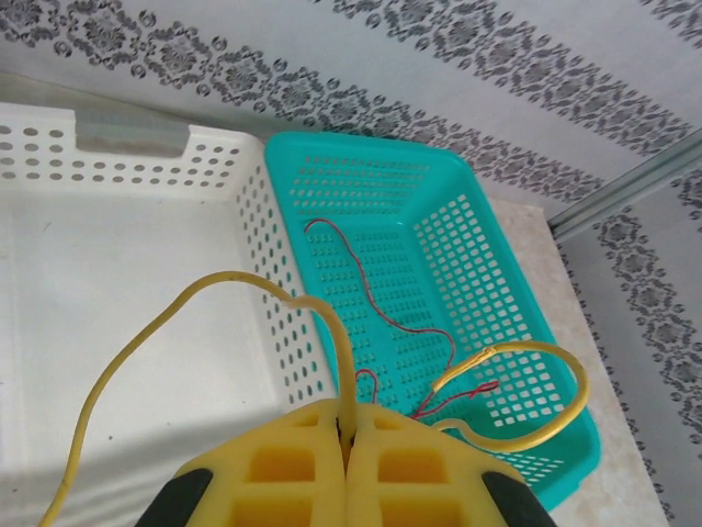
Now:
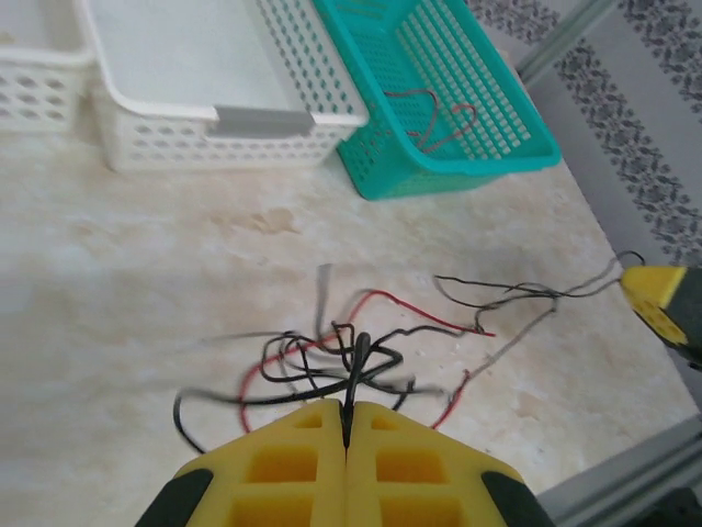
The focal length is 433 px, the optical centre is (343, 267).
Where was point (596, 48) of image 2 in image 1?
[643, 223]
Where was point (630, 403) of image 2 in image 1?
out of view
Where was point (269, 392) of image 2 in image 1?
out of view
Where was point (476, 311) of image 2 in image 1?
out of view
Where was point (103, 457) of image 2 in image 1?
out of view
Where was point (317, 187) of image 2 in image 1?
hidden
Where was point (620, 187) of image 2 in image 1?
[662, 390]
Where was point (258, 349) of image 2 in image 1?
out of view
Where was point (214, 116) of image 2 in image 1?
out of view
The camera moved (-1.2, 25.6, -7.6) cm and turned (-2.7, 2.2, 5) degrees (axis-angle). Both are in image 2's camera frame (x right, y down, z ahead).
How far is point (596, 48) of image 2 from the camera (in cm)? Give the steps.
In image 1: (643, 223)
Lens distortion: small
Corrected for the turn = (643, 223) rotated by (2.7, -2.2, -5) degrees = (615, 179)
Disparity in y = 179 - 48 = 131 px
Pixels from centre = 179 - 267 = -88 px
Depth = (focal length × move down - pixels from centre × move ahead) / disparity = (433 × 25.6 - (-88) × (-7.6)) / 131 = (11084.8 - 668.8) / 131 = 10416 / 131 = 79.5 cm
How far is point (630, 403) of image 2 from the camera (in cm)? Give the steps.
In image 1: out of view, so can't triangulate
Depth ≈ 52.4 cm
